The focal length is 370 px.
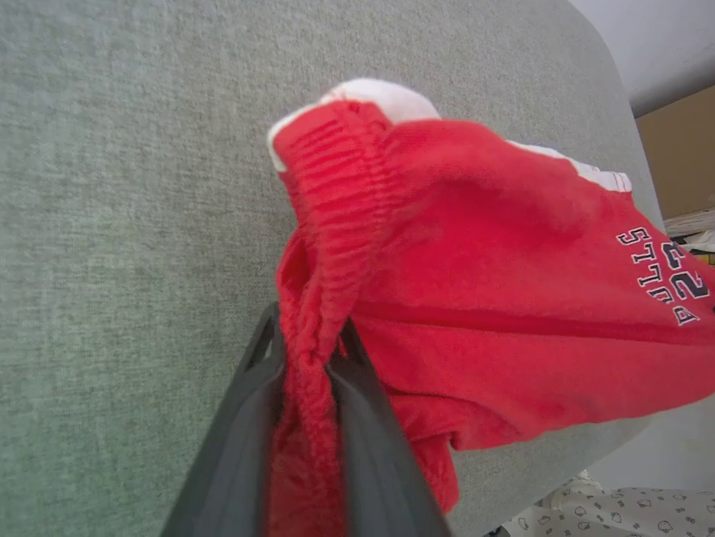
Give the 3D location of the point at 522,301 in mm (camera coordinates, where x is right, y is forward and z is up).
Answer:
(61, 144, -12)

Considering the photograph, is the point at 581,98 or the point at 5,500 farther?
the point at 581,98

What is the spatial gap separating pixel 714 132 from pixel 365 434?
1.094 meters

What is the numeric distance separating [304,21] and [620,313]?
19.1 centimetres

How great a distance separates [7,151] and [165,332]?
0.209 ft

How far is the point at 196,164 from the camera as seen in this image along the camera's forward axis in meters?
0.114

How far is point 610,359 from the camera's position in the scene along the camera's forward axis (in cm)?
17.0

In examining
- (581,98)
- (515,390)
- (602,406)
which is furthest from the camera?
(581,98)

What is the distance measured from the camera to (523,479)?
21.5cm

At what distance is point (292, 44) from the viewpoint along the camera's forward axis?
0.479ft

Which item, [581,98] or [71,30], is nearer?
[71,30]

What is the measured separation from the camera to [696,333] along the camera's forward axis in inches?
8.05

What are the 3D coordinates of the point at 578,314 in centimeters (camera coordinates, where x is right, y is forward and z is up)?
(9.1, 16.2, -1.9)

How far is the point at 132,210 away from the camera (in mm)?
101

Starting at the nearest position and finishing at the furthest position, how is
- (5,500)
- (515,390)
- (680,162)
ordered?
(5,500), (515,390), (680,162)

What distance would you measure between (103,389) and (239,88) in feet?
0.352

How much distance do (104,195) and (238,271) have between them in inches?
1.78

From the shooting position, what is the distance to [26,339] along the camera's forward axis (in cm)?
8.5

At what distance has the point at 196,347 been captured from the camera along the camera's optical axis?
11.1cm

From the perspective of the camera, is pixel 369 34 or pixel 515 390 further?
pixel 369 34

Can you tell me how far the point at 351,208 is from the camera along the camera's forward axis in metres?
0.076

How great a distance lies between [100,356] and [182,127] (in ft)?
0.242

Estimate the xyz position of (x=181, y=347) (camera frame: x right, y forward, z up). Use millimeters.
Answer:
(-54, 108, -24)
